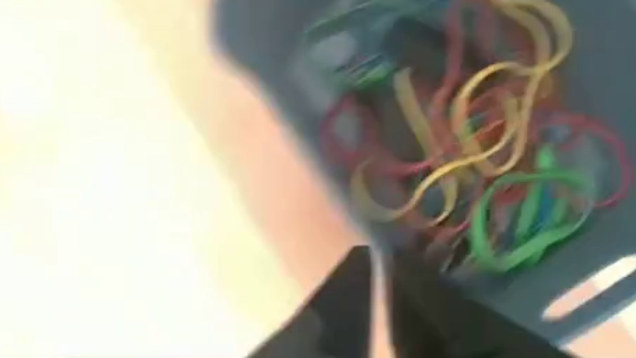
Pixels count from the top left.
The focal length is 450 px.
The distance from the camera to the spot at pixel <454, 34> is 24 centimetres.
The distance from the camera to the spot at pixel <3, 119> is 28 centimetres.
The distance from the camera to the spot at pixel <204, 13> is 26 centimetres.
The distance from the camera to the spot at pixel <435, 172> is 24 centimetres.
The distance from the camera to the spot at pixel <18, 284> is 28 centimetres.
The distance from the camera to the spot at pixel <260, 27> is 22 centimetres.
